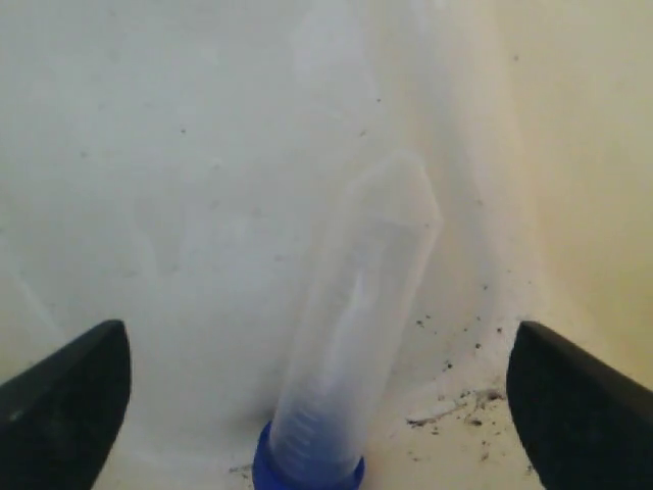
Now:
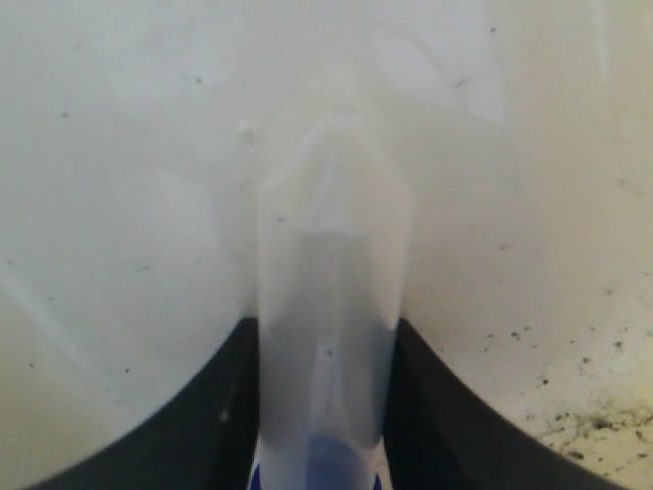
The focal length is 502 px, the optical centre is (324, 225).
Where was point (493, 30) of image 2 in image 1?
[378, 95]
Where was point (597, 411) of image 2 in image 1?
[490, 387]
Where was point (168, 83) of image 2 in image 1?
[163, 126]
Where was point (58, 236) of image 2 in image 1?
[75, 235]
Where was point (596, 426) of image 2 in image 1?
[490, 398]
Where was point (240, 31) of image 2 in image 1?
[212, 92]
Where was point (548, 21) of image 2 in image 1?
[412, 90]
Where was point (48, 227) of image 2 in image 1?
[69, 228]
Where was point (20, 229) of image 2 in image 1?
[48, 230]
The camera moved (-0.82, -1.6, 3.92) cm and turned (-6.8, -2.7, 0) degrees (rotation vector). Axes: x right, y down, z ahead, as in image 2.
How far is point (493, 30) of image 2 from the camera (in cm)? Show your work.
Match in image 1: (378, 95)
Lens distortion: small
Corrected for the turn = (378, 95) rotated by (6.8, 2.7, 0) degrees = (405, 28)
Disparity in x = 405 − 493 = -88 px
Pixels from centre = 405 − 324 = 81 px
Depth = (focal length × move right − pixels from centre × move ahead) ÷ disparity = (502 × (-0.82) − 81 × 3.92) ÷ (-88) = (-411.64 − 317.52) ÷ (-88) = -729.16 ÷ (-88) = 8.3 cm
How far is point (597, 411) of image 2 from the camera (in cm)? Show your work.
Match in image 1: (490, 387)
Lens distortion: small
Corrected for the turn = (490, 387) rotated by (6.8, 2.7, 0) degrees = (511, 325)
Disparity in x = 511 − 597 = -86 px
Pixels from centre = 511 − 324 = 187 px
Depth = (focal length × move right − pixels from centre × move ahead) ÷ disparity = (502 × (-0.82) − 187 × 3.92) ÷ (-86) = (-411.64 − 733.04) ÷ (-86) = -1144.68 ÷ (-86) = 13.3 cm
